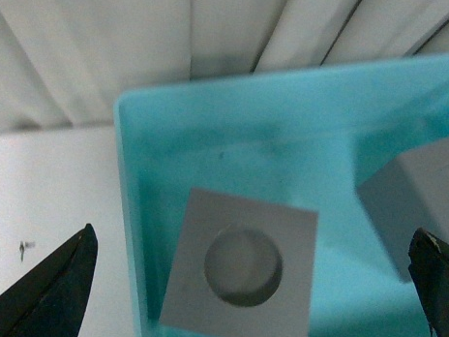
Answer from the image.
1. From the end effector's own viewpoint, up or down to point at the round-recess cube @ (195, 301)?
From the wrist cam's viewpoint, getting the tool on the round-recess cube means going down.
2. Looking at this frame, should the TCP go left to align with the round-recess cube? Yes or no?
yes
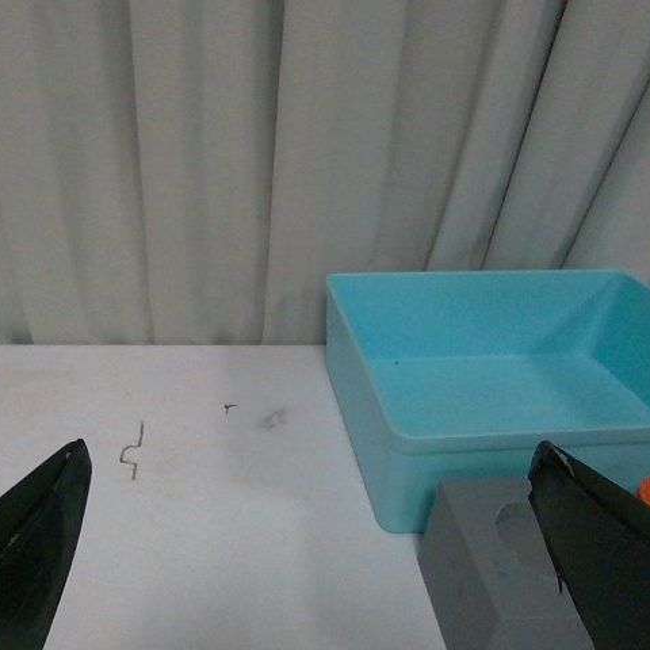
3. From the end effector's own viewpoint, up or down to point at the round-recess cube @ (493, 576)?
From the wrist cam's viewpoint, getting the tool on the round-recess cube @ (493, 576) means going down.
4. Looking at this frame, should the TCP go left to align with the box @ (401, 448)? Yes or no?
no
